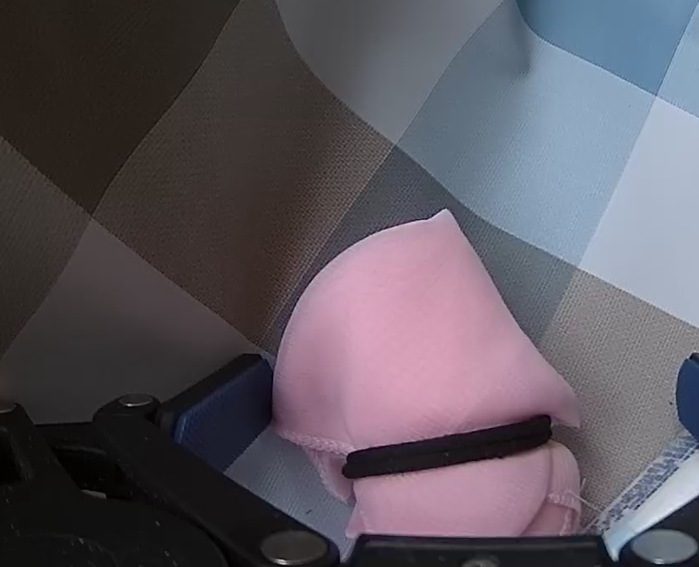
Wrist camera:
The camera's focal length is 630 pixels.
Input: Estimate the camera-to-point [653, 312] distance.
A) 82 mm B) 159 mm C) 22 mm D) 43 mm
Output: B
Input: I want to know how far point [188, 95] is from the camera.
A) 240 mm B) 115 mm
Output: B
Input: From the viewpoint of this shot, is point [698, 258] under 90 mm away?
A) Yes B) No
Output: B
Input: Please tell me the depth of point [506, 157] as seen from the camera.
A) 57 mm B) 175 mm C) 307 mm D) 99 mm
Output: B
